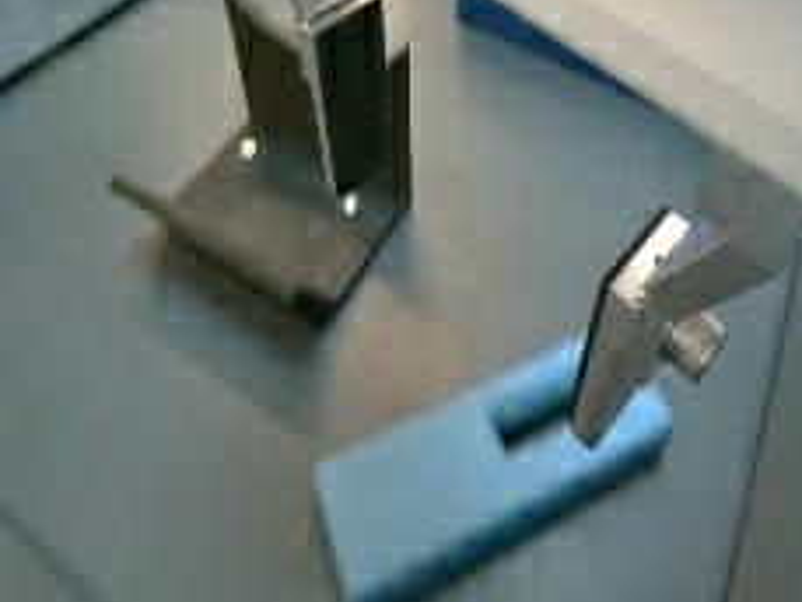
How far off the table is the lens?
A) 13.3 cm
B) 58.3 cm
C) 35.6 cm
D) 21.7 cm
D
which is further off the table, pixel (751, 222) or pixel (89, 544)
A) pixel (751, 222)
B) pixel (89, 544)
A
